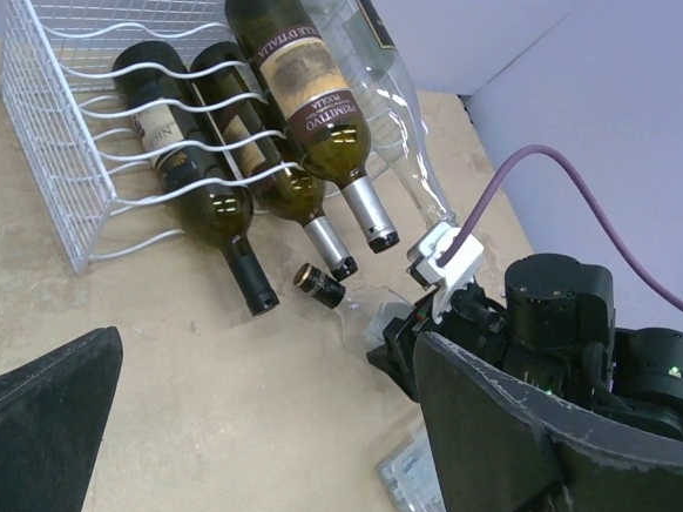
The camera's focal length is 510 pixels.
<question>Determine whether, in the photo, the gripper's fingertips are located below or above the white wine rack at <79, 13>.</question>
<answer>Below.</answer>
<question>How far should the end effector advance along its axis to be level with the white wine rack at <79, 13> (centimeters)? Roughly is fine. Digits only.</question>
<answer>36</answer>
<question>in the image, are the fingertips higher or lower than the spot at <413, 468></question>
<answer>Higher.</answer>
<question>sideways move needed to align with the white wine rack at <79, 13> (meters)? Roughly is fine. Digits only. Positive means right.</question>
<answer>-0.18</answer>
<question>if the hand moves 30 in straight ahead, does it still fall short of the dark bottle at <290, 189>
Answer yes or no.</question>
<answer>No.</answer>
